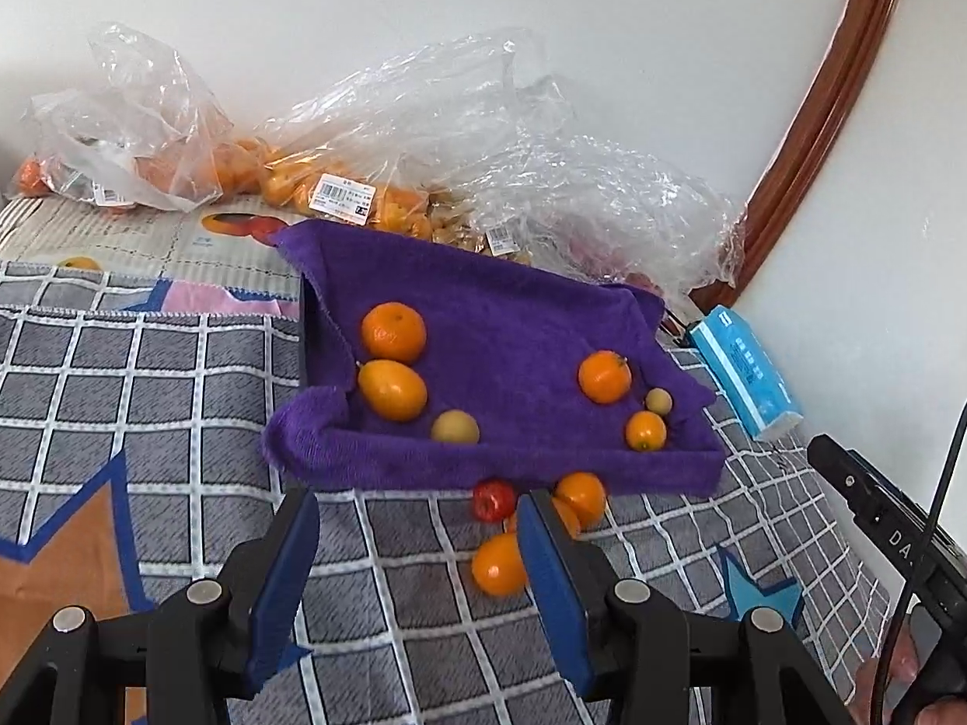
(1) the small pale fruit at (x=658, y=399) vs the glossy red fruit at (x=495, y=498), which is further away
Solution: The small pale fruit sits farther back.
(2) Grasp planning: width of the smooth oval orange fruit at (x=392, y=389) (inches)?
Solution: About 1.6 in, judging by the image.
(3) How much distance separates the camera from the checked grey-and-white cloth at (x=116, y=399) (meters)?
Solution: About 0.219 m.
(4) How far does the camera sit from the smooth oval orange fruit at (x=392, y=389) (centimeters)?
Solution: 26.0 cm.
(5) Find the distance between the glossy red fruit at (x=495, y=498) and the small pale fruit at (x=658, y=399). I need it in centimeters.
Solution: Best guess: 21.2 cm.
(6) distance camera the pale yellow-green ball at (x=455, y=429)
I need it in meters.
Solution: 0.259 m.
